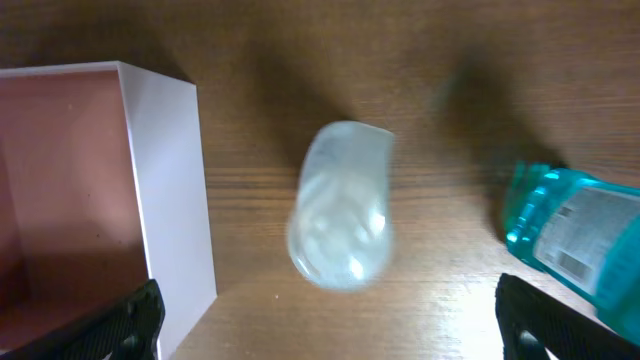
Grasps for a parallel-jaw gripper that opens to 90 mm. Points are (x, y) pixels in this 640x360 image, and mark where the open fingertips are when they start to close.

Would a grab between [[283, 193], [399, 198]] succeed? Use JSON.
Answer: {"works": true}

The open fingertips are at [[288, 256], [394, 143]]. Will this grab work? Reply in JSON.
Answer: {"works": true}

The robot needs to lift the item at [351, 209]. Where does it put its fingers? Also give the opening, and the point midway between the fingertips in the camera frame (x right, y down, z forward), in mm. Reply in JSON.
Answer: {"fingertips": [[277, 198], [404, 201]], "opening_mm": 67, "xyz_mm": [12, 11, 174]}

